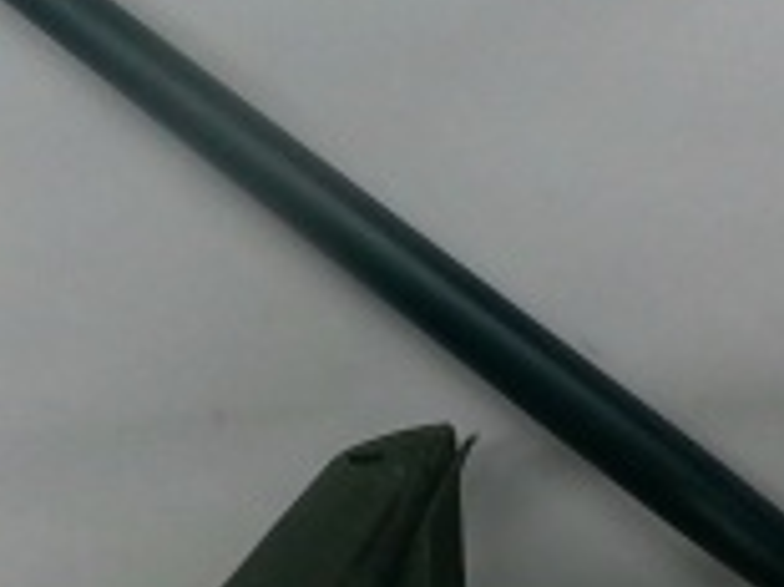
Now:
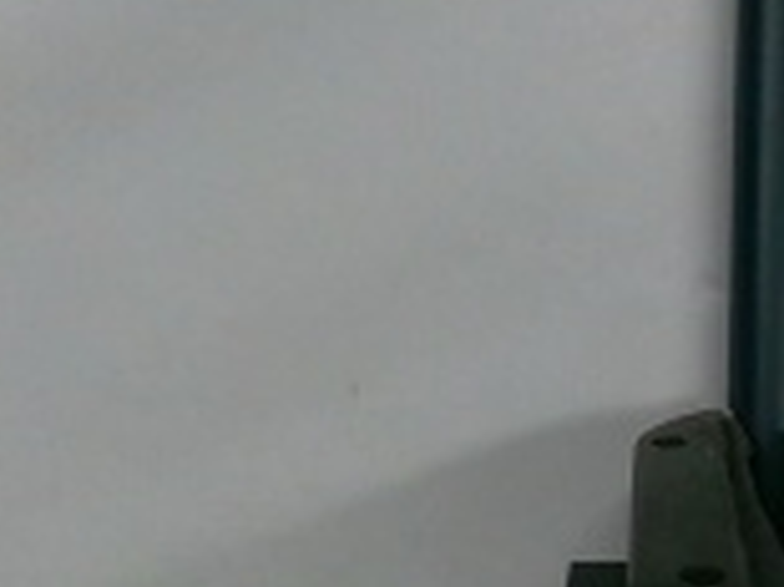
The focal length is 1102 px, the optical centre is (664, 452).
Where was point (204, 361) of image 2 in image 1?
[45, 376]
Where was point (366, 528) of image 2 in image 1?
[207, 558]
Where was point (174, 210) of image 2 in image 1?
[19, 215]
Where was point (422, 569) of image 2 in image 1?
out of view
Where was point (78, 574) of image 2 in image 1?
out of view
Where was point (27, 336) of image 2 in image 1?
out of view
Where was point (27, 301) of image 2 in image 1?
out of view
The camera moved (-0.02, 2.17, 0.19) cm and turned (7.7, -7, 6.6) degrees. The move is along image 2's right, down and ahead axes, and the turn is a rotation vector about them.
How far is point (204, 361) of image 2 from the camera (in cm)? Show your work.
Same point in image 1: (45, 376)
Lens distortion: small
Without the rotation = (45, 376) rotated by (-7.7, 7, -6.6) degrees = (213, 585)
Shift in y = 585 - 361 = 224 px
Pixels from centre = 585 - 452 = 133 px
Depth = (focal length × move down - pixels from centre × move ahead) / shift = (1102 × 2.17 - 133 × 0.19) / 224 = (2391.34 - 25.27) / 224 = 2366.07 / 224 = 10.6 cm
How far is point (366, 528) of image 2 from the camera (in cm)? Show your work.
Same point in image 1: (207, 558)
Lens distortion: small
Without the rotation = (207, 558) rotated by (-7.7, 7, -6.6) degrees = (372, 747)
Shift in y = 747 - 528 = 219 px
Pixels from centre = 747 - 452 = 295 px
Depth = (focal length × move down - pixels from centre × move ahead) / shift = (1102 × 2.17 - 295 × 0.19) / 219 = (2391.34 - 56.05) / 219 = 2335.29 / 219 = 10.7 cm
